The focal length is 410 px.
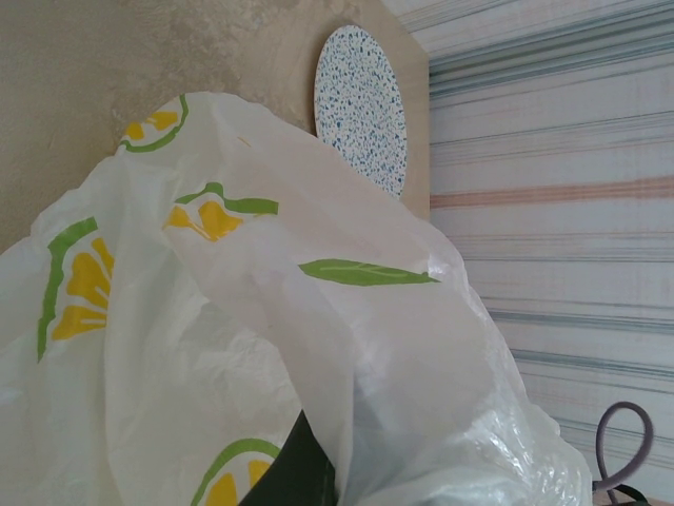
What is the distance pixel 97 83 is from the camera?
0.256 metres

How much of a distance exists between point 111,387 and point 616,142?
79.3 centimetres

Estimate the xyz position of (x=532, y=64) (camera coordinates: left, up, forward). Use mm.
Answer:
(-362, 336, 738)

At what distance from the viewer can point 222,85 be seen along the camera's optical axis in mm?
345

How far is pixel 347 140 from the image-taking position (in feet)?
1.672

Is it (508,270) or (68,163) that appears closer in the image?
(68,163)

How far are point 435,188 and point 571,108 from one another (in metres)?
0.273

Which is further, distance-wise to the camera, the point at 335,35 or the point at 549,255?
the point at 549,255

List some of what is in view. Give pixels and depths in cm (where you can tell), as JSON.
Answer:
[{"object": "bag film", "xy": [263, 316]}, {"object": "plate", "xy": [363, 105], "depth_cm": 54.7}]

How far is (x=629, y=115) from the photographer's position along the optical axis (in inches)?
26.31

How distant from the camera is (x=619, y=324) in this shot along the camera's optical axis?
2.253 feet

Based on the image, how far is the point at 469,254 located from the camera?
0.811m

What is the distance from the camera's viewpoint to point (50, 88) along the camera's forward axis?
9.19 inches

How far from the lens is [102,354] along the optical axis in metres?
0.224

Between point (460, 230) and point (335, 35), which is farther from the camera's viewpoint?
point (460, 230)

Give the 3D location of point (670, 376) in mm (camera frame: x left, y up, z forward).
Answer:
(-543, -203, 654)

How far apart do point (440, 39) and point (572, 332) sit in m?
0.567

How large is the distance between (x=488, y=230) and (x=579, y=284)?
0.599ft
